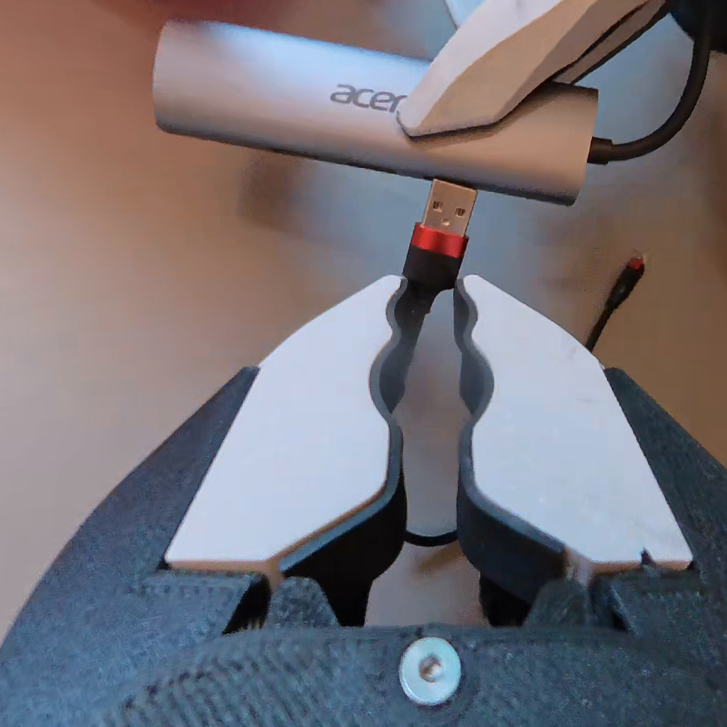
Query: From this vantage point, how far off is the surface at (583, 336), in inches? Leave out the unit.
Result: 8.6
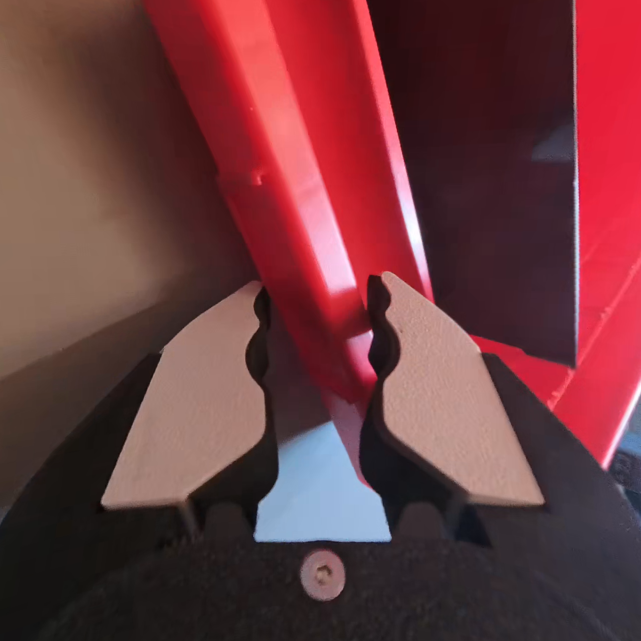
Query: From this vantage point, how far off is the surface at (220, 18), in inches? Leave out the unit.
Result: 2.9
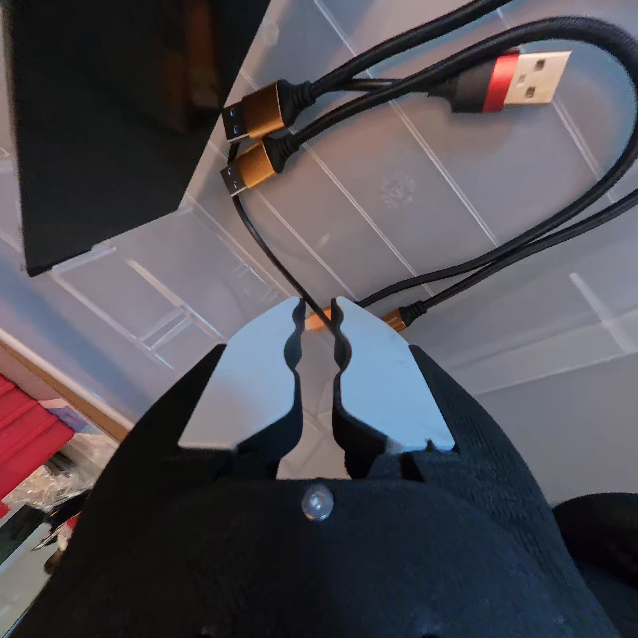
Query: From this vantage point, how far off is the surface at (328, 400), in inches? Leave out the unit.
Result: 6.5
